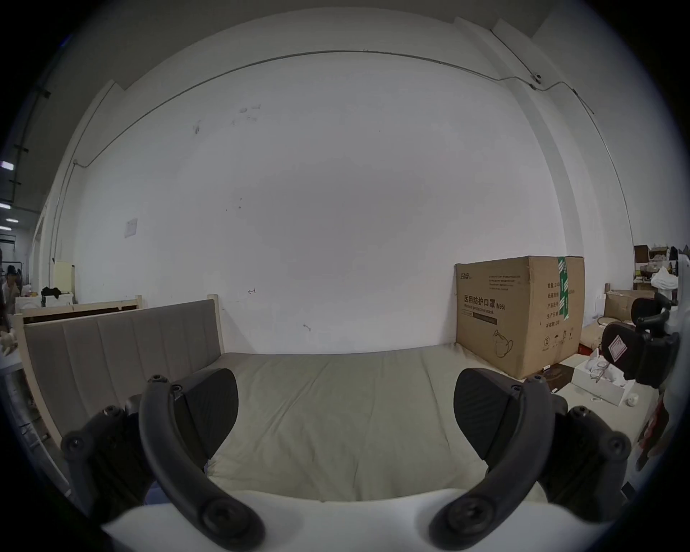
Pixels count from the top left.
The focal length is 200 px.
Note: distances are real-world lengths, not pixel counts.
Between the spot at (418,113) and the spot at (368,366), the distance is 179.0 cm.
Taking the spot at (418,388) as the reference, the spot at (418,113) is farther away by 50.6 cm.
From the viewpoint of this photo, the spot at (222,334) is 115.4 cm away.
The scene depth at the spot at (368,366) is 94.0 cm.
